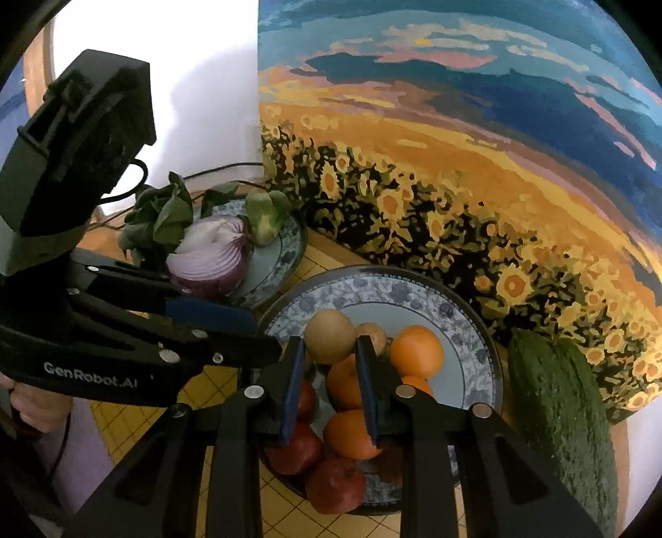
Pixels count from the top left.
(1) Not the pixel distance, the real one: how far is the spot at (431, 345) from the spot at (531, 296)? Answer in millimeters. Roughly is fine. Leave out the unit.
Solution: 86
(2) Say the depth of the spot at (413, 317). Answer in millimeters. Roughly is fine. Leave out the unit.
Solution: 187
(3) Of the spot at (344, 257) and the spot at (431, 345), which has the smaller depth?
Solution: spot at (431, 345)
(4) What distance is the spot at (531, 296) from the camera at? Answer in millimeters. Roughly is fine. Leave out the unit.
Solution: 139
(5) Let me know the depth of the spot at (442, 219). Answer in millimeters. Roughly is fine. Leave out the unit.
Solution: 164
(6) Determine the distance from the spot at (336, 408) to the spot at (442, 219). Answer in millimeters. Roughly is fine. Leave out the unit.
Solution: 143
(7) what is distance of the spot at (336, 408) to the camera
Answer in millimeters. Roughly is fine. Leave out the unit.
Solution: 136
(8) please estimate depth for the spot at (441, 166)
Answer in millimeters. Roughly is fine. Leave out the unit.
Solution: 143
